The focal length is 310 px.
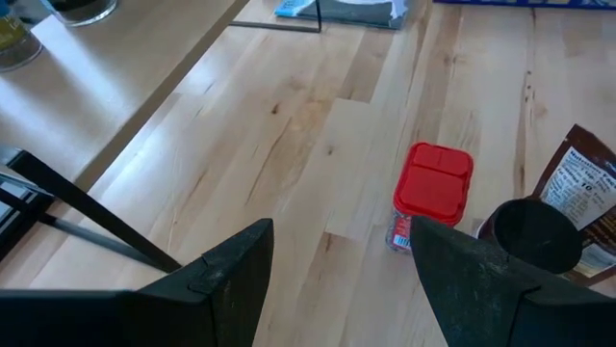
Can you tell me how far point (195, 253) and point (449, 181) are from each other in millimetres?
239

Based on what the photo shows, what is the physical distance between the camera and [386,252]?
0.928ft

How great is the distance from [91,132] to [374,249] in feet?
0.786

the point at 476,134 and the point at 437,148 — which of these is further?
the point at 476,134

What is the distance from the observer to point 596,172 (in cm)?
18.9

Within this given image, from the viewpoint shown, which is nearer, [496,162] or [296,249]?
[296,249]

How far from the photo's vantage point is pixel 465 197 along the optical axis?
0.709ft

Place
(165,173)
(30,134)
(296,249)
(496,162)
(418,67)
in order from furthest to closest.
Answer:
1. (418,67)
2. (165,173)
3. (496,162)
4. (296,249)
5. (30,134)

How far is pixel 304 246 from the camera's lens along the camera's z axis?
0.972 feet

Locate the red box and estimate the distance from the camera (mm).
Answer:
(429,197), 217 mm

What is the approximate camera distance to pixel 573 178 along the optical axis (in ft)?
0.679

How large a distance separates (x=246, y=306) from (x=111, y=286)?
28.9 cm

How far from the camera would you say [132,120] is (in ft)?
0.697

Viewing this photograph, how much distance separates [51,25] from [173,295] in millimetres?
376

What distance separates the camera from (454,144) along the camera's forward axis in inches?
13.40

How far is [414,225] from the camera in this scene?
10.1cm

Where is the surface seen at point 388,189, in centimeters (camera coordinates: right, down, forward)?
(8.0, 1.3, 31.9)

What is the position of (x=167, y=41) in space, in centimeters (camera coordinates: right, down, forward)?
(-11.9, -11.3, 25.9)
